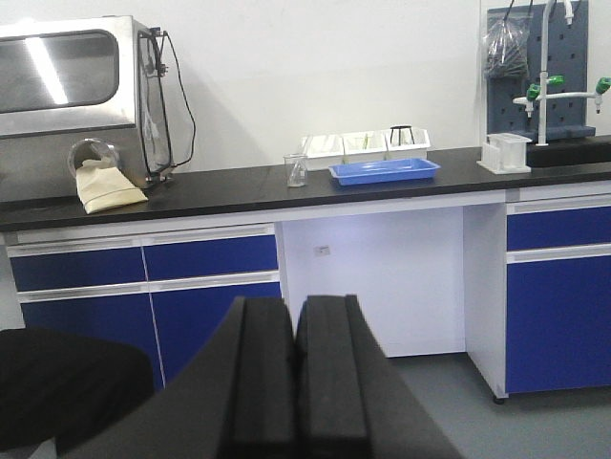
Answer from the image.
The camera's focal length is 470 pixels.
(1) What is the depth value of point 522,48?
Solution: 1.82 m
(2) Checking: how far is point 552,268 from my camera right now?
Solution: 1.36 m
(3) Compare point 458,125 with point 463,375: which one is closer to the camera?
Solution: Point 463,375
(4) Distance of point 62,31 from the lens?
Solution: 1.52 m
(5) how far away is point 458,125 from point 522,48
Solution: 0.36 m
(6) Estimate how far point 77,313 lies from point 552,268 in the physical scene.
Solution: 1.39 m
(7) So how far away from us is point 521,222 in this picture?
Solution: 1.33 m
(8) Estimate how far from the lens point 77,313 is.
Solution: 1.41 m
